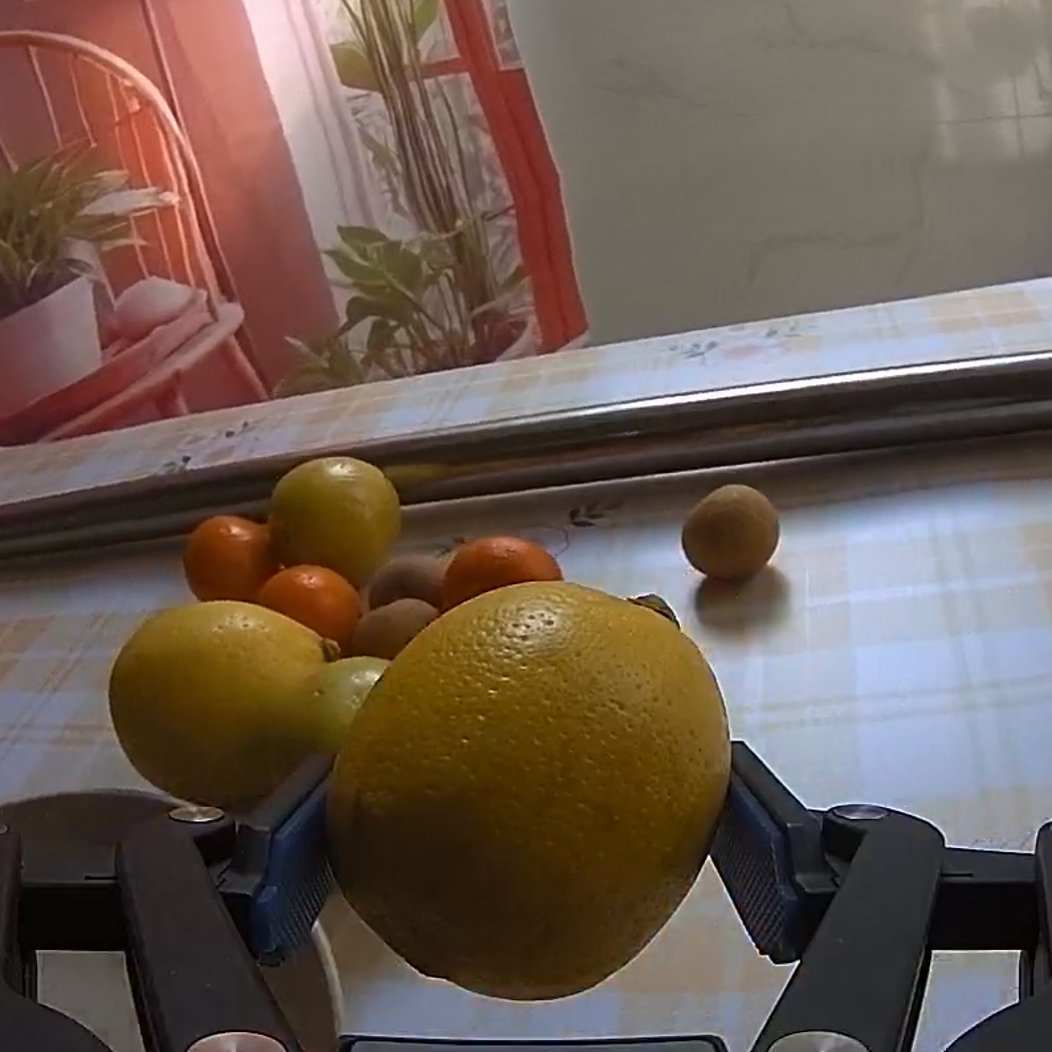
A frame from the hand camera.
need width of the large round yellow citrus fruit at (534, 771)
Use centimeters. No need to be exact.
~4 centimeters

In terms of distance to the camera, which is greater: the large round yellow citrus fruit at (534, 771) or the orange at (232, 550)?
The orange

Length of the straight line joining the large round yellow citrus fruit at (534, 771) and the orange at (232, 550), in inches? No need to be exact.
~10 inches

